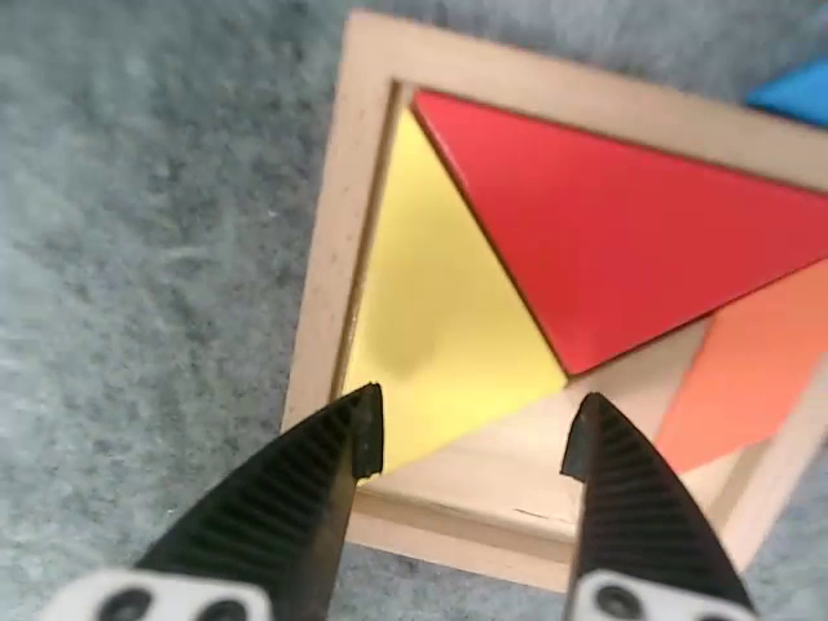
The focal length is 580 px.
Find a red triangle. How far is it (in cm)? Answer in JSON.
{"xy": [622, 239], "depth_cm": 12.0}
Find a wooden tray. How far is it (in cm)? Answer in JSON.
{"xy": [487, 505], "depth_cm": 15.5}
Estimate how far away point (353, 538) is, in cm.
15.4
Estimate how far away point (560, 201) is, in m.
0.118
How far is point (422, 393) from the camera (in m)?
0.136
